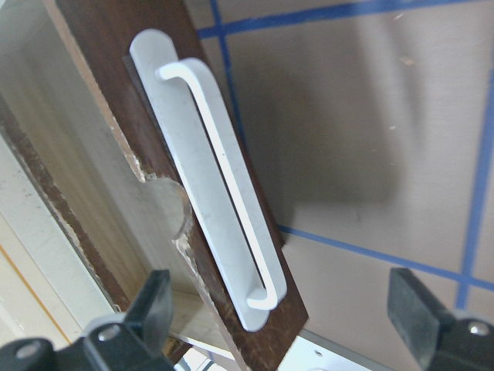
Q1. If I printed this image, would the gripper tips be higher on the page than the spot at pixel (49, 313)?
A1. yes

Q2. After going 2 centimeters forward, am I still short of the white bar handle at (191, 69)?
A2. yes

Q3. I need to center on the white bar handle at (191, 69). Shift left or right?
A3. left

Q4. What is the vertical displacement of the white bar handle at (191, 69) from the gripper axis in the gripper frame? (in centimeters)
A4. up: 9.0 centimeters

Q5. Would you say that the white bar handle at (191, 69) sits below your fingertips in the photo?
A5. no

